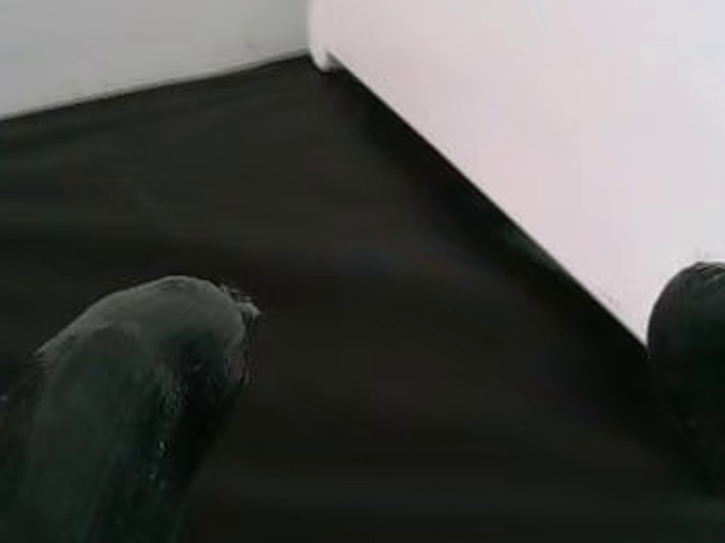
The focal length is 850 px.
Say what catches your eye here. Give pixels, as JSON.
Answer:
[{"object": "white panel", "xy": [601, 9]}]

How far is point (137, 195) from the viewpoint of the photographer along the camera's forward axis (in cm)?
49.8

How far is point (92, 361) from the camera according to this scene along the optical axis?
73 millimetres

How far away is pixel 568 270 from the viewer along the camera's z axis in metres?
0.378

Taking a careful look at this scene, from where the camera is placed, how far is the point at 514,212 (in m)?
0.412

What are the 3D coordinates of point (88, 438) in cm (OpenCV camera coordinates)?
(-2.1, 1.3, 6.7)

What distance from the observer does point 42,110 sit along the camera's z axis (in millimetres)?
600

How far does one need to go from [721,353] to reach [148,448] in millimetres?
55

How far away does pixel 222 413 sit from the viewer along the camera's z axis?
0.093 metres

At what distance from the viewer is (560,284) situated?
14.78 inches

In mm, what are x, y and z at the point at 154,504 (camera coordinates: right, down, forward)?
(-18, 20, 73)

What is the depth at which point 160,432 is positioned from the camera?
0.241ft
